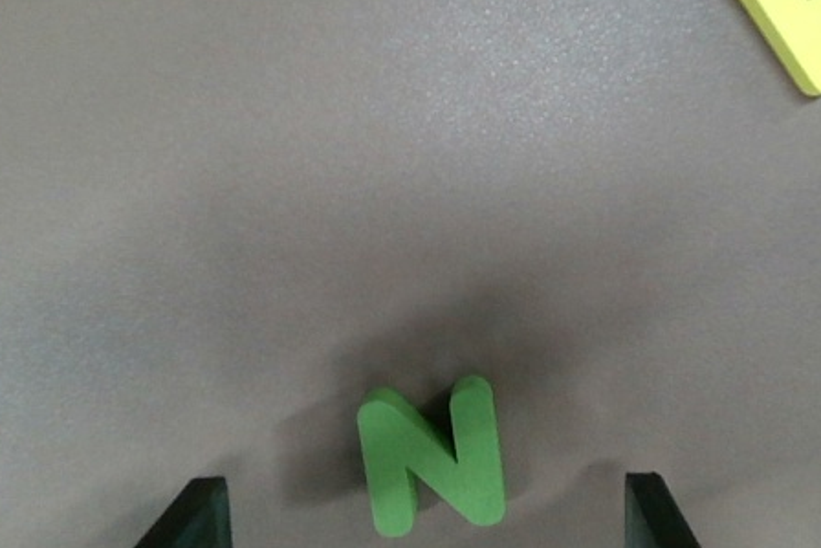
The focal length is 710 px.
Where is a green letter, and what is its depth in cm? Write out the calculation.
Pixel: (404, 449)
Opposite edges: (365, 466), (499, 448)
Size in pixels = √((499 - 365)² + (466 - 448)²) = 135 px
Actual size ≈ 2.9 cm
Depth = focal length · actual size / size in pixels = 710 · 2.9 / 135 = 15.3 cm
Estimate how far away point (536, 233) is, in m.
0.154
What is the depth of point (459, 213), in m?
0.154
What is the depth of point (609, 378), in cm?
15.8
